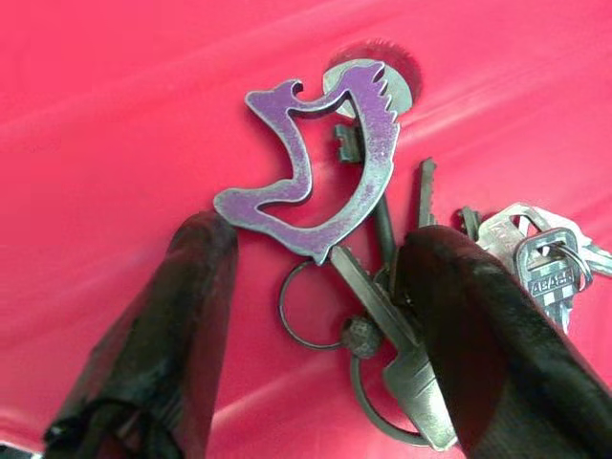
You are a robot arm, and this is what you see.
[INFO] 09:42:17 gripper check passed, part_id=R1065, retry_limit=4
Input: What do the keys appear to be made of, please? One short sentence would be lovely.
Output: The keys appear to be made of metal.
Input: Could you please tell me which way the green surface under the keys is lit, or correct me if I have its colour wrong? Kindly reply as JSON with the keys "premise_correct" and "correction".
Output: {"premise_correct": false, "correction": "The surface under the keys is red or pinkish red, not green."}
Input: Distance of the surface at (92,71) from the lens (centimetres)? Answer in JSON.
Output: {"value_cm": 11.7}
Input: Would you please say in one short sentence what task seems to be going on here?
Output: The gripper seems to be reaching down to pick up a bunch of keys.
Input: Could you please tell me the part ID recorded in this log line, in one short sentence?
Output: The part ID recorded in the log line is R1065.
